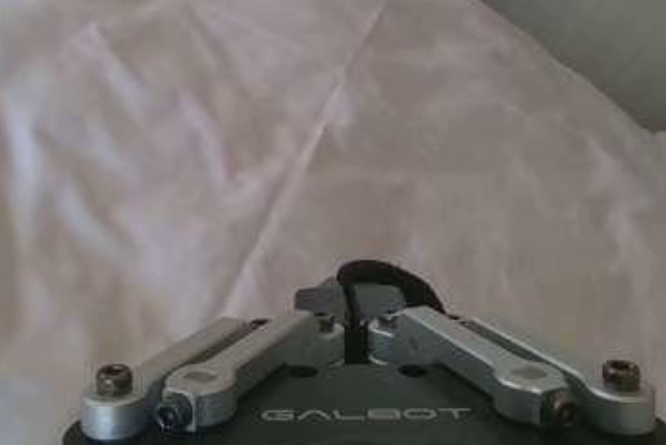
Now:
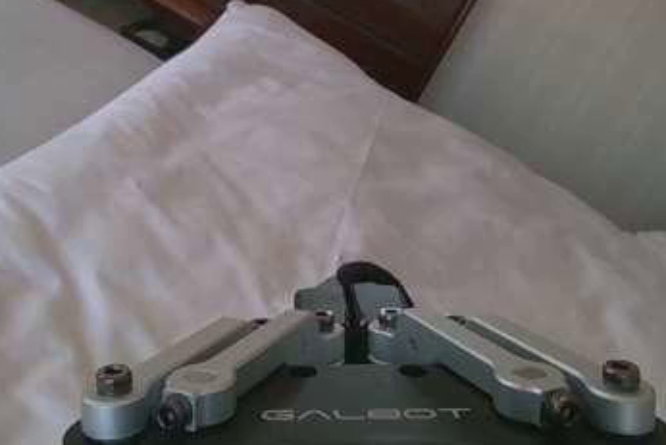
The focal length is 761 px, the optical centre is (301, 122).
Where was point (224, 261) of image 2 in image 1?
[189, 124]
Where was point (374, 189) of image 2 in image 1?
[376, 61]
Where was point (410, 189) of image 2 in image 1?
[417, 64]
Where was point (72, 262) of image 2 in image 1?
[6, 113]
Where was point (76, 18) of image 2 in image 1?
out of view
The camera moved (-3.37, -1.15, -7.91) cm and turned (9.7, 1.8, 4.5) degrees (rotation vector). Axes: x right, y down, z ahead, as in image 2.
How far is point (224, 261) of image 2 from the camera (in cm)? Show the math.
Match in image 1: (189, 124)
Lens distortion: small
Corrected for the turn = (189, 124) rotated by (-9.7, -1.8, -4.5) degrees = (168, 264)
Parallax in x = 168 − 224 = -56 px
Pixels from centre = 168 − 301 = -133 px
Depth = (focal length × move right − pixels from centre × move ahead) ÷ parallax = (761 × (-3.37) − (-133) × (-7.91)) ÷ (-56) = (-2564.57 − 1052.03) ÷ (-56) = -3616.6 ÷ (-56) = 64.6 cm
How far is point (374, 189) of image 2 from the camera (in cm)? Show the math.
Match in image 1: (376, 61)
Lens distortion: small
Corrected for the turn = (376, 61) rotated by (-9.7, -1.8, -4.5) degrees = (352, 185)
Parallax in x = 352 − 374 = -22 px
Pixels from centre = 352 − 301 = 51 px
Depth = (focal length × move right − pixels from centre × move ahead) ÷ parallax = (761 × (-3.37) − 51 × (-7.91)) ÷ (-22) = (-2564.57 − (-403.41)) ÷ (-22) = -2161.16 ÷ (-22) = 98.2 cm
